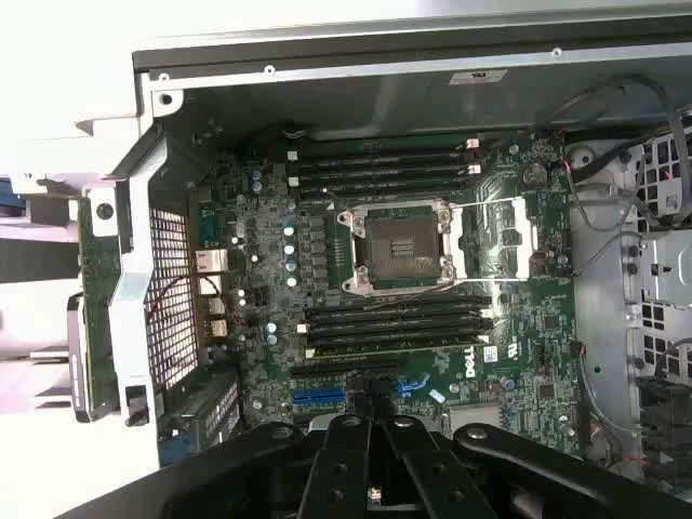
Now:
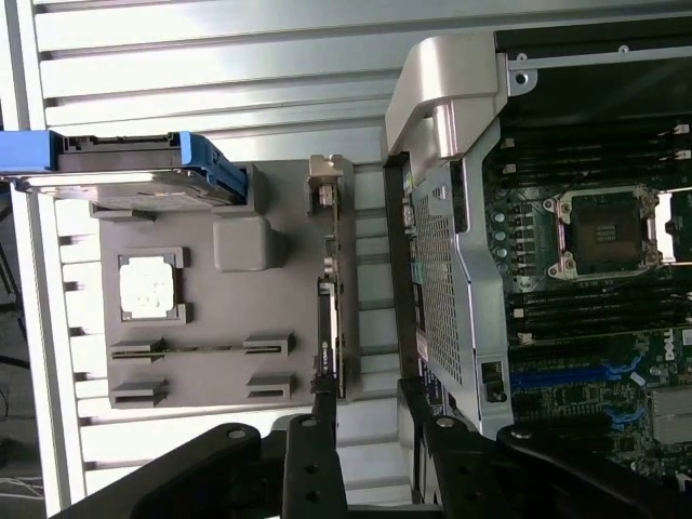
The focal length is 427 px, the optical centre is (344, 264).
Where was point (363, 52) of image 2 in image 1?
hidden
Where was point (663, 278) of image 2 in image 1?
[463, 294]
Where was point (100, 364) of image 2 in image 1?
out of view
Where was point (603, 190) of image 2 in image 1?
[401, 204]
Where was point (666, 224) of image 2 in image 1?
[459, 239]
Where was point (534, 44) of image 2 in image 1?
[178, 64]
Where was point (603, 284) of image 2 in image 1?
[401, 300]
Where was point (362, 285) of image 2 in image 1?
hidden
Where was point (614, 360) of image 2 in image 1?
[413, 377]
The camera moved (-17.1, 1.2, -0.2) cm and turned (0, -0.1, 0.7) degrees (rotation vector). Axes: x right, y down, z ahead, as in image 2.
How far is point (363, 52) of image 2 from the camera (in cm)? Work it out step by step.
Same point in image 1: hidden, so can't triangulate
Depth by eye ~ 36.5 cm
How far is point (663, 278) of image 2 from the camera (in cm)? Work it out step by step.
Same point in image 1: (463, 294)
Lens distortion: small
With the camera's turn undone = (463, 294) rotated by (0, 0.1, -0.7) degrees = (464, 293)
Parallax in x = 464 - 663 = -199 px
Pixels from centre = 464 - 344 = 120 px
Depth = (focal length * move right - pixels from centre * move ahead) / parallax = (427 * (-17.1) - 120 * (-0.2)) / (-199) = (-7301.7 - (-24)) / (-199) = -7277.7 / (-199) = 36.6 cm
